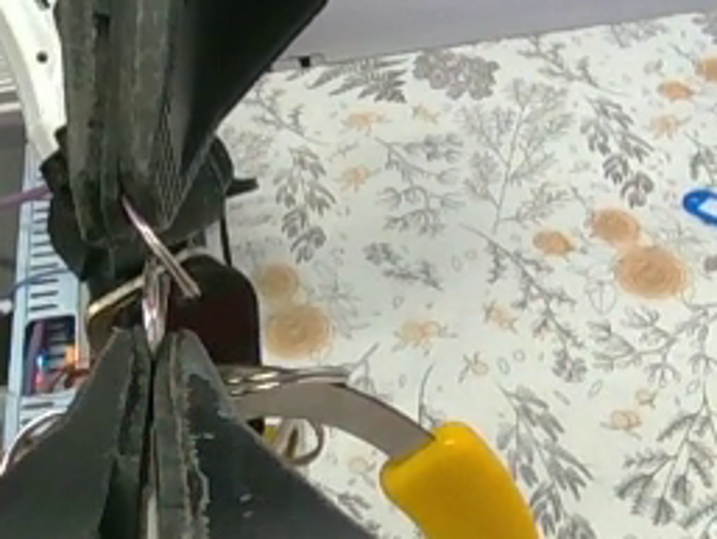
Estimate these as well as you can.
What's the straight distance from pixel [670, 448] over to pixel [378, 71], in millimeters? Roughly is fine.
351

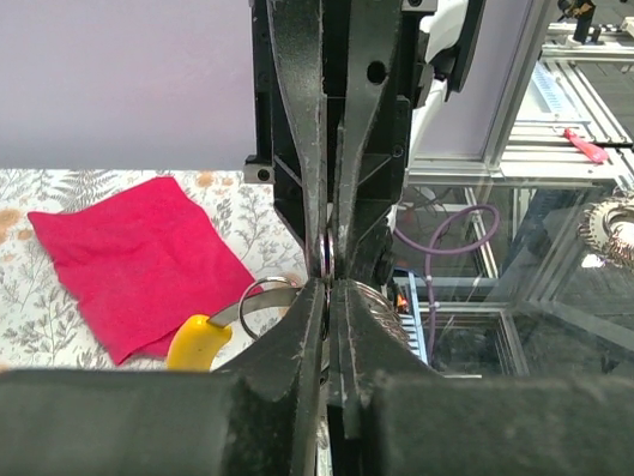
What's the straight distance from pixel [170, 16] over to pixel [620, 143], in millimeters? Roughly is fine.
827

